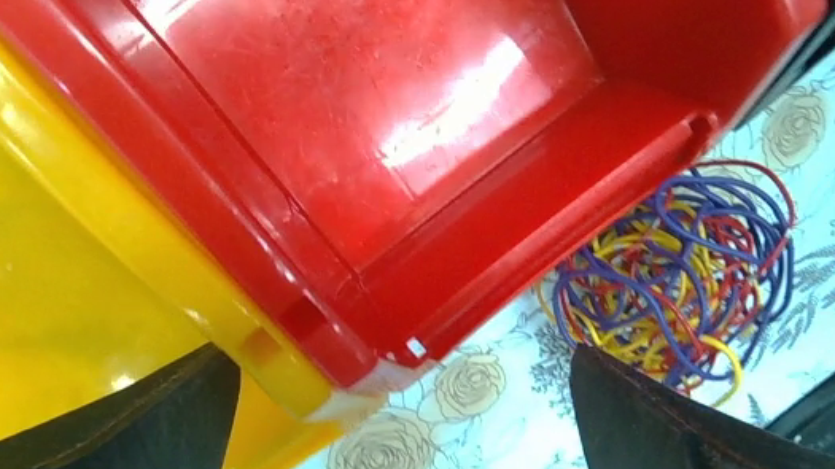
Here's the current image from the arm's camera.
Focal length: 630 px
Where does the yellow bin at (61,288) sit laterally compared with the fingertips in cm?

Left: 9.7 cm

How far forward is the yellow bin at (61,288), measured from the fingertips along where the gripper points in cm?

About 2.8 cm

